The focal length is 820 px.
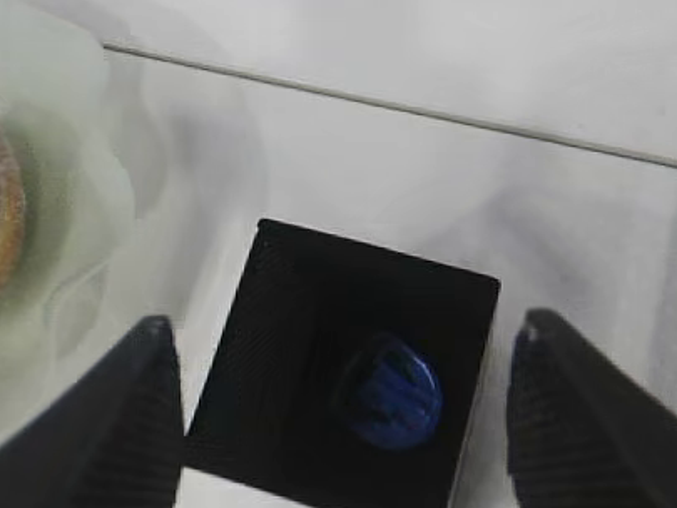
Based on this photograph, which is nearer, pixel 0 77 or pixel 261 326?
pixel 261 326

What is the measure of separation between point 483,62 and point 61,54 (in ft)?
0.60

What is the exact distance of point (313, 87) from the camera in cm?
37.1

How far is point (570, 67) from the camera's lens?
13.90 inches

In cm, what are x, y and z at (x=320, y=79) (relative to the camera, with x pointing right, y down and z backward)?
(-0.9, -8.0, -37.1)

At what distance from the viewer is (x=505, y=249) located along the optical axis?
33.8 centimetres

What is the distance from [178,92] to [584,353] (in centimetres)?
30.8

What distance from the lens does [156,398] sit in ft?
0.35

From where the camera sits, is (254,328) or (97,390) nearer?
(97,390)

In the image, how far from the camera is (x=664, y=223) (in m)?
0.33

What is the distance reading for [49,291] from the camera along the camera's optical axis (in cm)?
36.0

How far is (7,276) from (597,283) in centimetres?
24.4

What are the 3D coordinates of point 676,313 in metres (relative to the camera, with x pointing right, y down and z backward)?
(0.131, 0.023, -0.322)

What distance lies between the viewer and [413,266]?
23.2cm

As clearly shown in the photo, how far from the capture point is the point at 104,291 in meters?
0.36

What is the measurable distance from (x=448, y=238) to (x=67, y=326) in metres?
0.17
